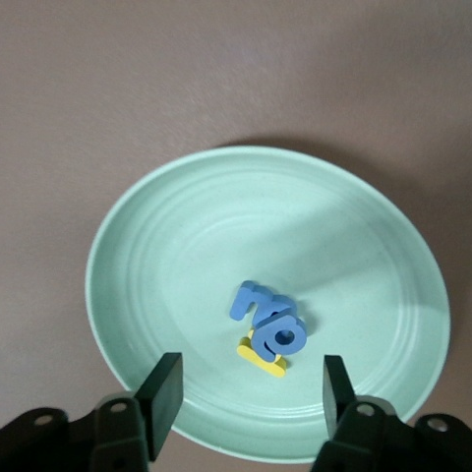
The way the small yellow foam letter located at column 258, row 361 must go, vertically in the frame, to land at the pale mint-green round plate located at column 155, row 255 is up.
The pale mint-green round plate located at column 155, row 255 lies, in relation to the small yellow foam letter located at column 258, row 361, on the left side of it in the image.
